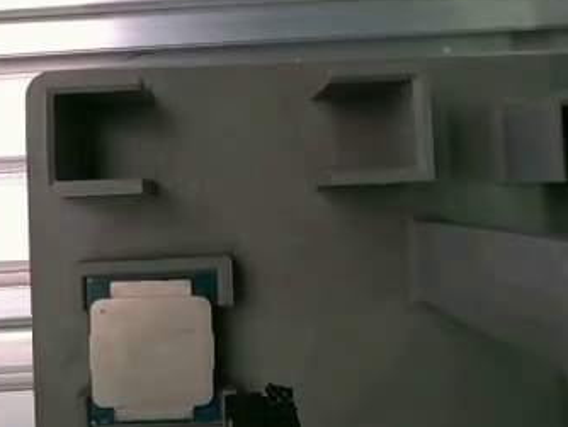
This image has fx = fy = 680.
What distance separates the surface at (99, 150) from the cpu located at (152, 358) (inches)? 3.1 inches
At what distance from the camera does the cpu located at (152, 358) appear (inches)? 9.3 inches
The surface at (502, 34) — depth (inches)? 10.7 inches
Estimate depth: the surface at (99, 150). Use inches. 9.7 inches
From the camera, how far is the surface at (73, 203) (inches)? 9.7 inches
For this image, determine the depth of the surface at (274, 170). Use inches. 10.0 inches
